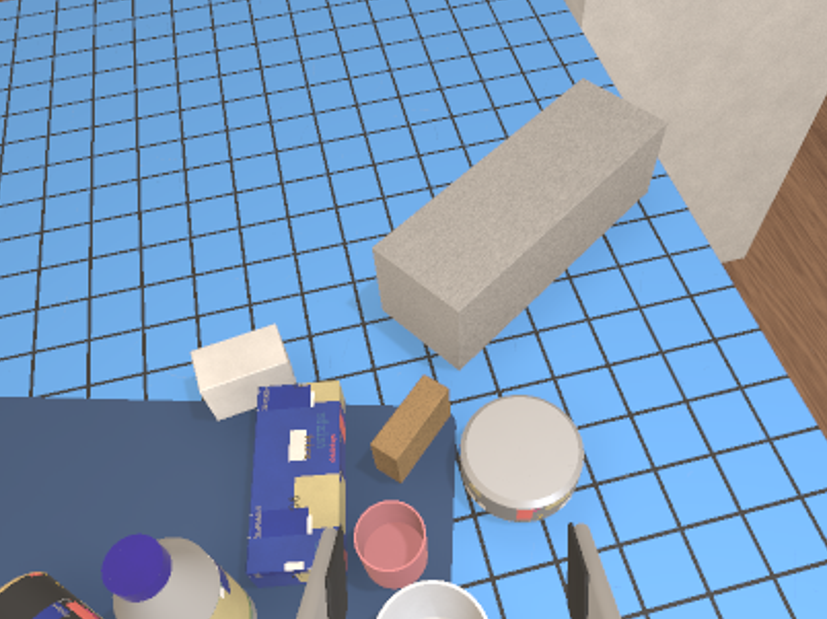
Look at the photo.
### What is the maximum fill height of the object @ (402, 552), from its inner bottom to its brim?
37 millimetres

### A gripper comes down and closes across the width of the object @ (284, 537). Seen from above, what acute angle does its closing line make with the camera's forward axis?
87 degrees

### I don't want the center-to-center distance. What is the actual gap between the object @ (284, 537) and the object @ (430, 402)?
22 millimetres

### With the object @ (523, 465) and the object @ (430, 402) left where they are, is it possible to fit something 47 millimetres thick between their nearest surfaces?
no

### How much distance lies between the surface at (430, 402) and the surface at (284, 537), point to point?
132 millimetres

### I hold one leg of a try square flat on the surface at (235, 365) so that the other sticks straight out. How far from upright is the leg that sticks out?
1 degree

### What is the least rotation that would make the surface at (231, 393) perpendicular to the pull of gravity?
89 degrees

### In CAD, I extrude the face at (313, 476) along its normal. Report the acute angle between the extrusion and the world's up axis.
0 degrees

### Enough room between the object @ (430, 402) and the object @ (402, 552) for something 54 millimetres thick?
no

